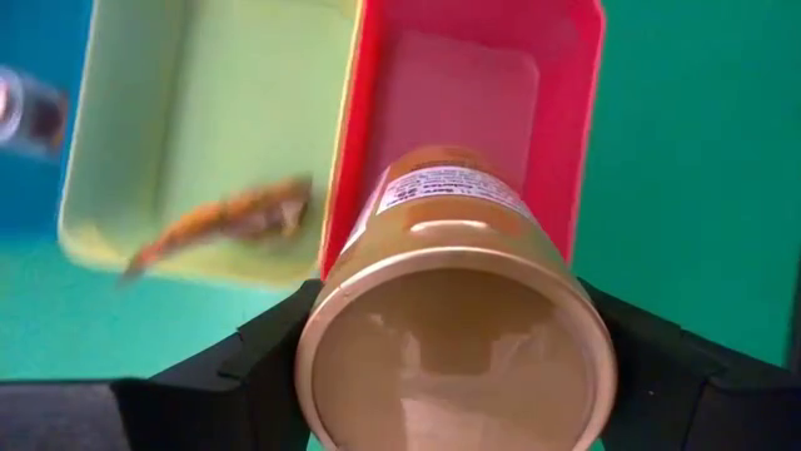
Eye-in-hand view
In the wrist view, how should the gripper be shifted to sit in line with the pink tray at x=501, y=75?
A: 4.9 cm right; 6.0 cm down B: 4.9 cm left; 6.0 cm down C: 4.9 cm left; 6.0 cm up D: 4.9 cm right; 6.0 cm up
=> D
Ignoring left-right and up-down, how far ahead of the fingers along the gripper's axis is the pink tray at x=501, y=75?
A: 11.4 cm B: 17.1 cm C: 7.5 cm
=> B
